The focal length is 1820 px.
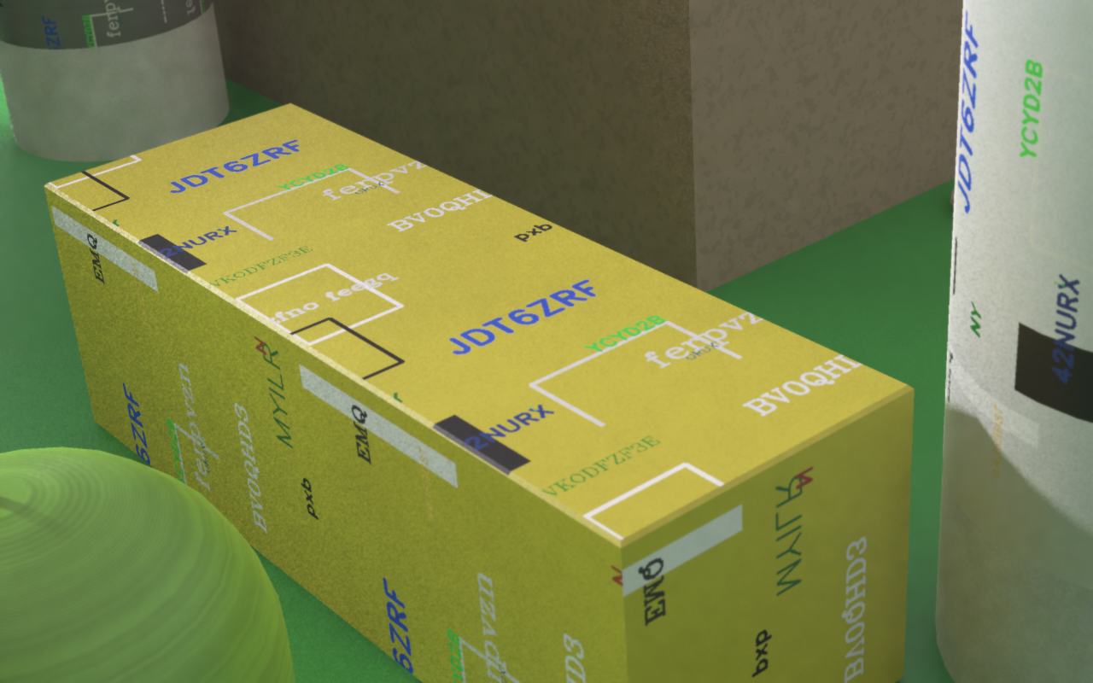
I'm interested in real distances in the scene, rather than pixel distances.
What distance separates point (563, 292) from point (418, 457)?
53 mm

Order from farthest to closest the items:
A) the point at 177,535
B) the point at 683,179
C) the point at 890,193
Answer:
the point at 890,193, the point at 683,179, the point at 177,535

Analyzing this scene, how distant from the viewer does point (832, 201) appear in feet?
1.719

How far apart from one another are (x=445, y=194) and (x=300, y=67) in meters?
0.241

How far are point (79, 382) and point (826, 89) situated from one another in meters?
0.218

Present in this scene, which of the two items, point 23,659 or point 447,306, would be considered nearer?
point 23,659

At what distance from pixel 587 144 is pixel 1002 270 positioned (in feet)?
0.751

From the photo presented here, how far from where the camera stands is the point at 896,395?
12.58 inches

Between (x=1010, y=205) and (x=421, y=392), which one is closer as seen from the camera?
(x=1010, y=205)

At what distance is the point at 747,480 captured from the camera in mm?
300

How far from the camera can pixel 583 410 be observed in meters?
0.321

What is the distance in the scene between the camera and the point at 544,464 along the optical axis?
307mm

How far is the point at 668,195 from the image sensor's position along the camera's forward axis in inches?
19.49

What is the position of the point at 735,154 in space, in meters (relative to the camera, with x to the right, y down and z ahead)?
(0.051, -0.050, 0.491)

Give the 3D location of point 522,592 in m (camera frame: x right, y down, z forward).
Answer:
(-0.004, 0.043, 0.315)

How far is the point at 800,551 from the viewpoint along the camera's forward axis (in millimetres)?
317

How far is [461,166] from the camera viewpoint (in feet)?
1.877

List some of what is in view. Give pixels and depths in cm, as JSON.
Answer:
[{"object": "box", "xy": [487, 419], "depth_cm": 32.1}]
